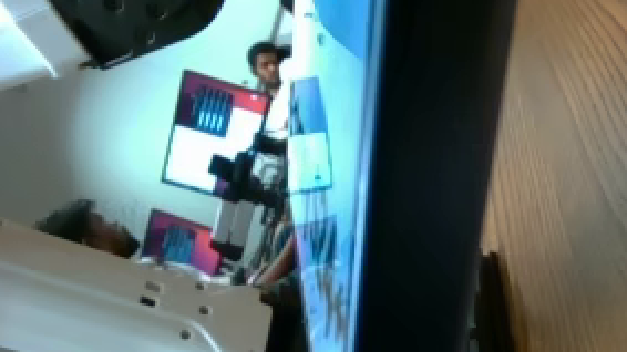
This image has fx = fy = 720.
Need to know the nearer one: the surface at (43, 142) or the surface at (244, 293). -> The surface at (244, 293)
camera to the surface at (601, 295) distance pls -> 379 mm
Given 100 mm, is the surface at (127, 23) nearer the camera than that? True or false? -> False
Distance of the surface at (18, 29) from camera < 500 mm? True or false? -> True
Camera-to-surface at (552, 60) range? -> 559 mm
